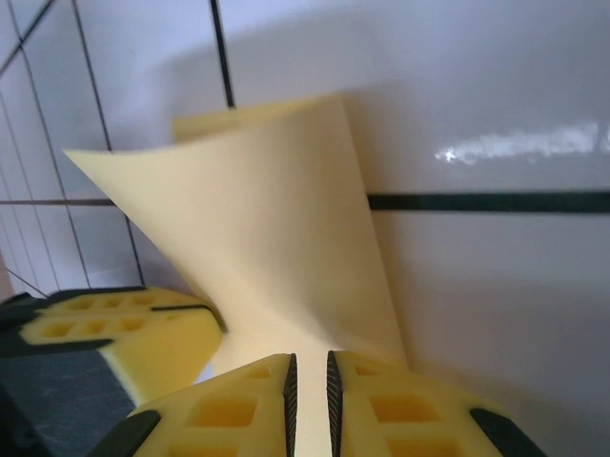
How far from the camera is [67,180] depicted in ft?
0.785

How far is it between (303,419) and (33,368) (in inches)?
3.36

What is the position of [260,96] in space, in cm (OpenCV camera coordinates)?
(-1.2, -3.7, 10.1)

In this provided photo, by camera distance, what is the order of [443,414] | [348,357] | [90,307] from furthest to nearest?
1. [90,307]
2. [348,357]
3. [443,414]

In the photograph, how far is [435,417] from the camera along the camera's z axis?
0.064 meters

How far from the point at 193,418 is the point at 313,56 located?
78 millimetres

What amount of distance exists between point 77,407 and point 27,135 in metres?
0.246

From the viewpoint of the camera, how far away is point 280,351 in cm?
12.5

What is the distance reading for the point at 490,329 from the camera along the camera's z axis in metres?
0.074

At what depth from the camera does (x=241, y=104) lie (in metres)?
0.107

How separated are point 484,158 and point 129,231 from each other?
0.173 meters

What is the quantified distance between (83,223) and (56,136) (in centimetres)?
5.5

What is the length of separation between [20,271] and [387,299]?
21.67 inches

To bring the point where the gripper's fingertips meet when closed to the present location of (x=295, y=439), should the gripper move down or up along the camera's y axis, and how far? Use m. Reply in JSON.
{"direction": "down", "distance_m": 0.038}

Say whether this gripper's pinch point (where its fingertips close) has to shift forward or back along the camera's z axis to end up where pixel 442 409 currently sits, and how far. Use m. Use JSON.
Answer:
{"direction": "back", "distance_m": 0.030}

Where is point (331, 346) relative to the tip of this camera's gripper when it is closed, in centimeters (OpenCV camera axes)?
(0.5, -0.2, 1.4)

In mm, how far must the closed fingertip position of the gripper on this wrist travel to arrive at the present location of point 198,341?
59

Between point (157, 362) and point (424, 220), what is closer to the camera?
point (424, 220)

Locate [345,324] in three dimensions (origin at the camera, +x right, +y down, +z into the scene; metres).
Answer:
(0.011, 0.024, 0.099)

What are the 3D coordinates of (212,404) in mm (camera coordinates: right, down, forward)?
(-17, 32, 70)

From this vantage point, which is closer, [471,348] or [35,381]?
[471,348]

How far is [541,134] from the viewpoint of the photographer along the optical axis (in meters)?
0.060

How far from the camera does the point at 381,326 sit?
91mm

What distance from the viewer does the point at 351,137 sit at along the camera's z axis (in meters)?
0.082

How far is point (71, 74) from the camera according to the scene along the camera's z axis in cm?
18.8

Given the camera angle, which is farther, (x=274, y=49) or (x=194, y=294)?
(x=194, y=294)

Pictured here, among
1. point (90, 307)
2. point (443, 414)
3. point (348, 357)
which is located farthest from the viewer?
point (90, 307)
